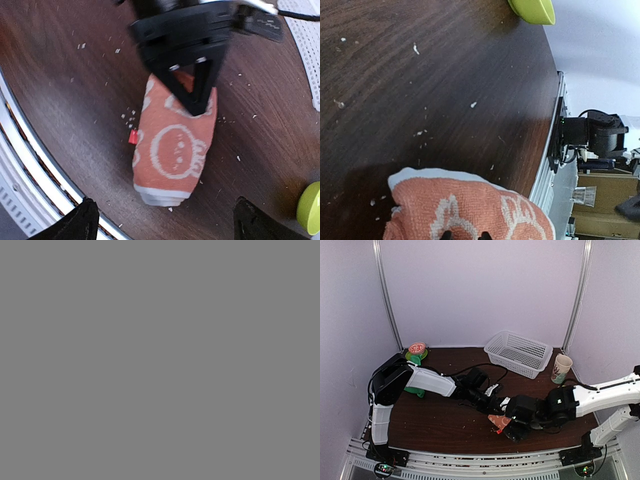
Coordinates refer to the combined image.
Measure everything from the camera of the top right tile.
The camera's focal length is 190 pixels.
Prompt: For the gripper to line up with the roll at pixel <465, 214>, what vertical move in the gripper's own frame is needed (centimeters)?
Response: up 1.2

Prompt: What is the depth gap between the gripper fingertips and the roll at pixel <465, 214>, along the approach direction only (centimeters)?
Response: 0.8

